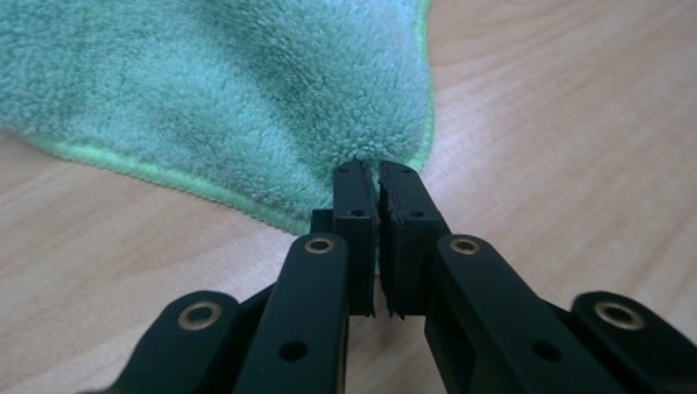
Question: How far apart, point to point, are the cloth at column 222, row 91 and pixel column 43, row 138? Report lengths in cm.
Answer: ~5.7 centimeters.

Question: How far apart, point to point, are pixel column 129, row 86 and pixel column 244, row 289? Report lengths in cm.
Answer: ~7.2 centimeters.

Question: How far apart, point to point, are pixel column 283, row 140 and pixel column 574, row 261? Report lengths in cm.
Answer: ~9.8 centimeters.

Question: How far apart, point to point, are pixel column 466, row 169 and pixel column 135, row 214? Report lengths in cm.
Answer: ~10.9 centimeters.

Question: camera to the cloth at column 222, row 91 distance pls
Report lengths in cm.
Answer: ~10.7 centimeters.

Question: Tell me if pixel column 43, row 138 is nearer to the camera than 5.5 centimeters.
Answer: Nope.

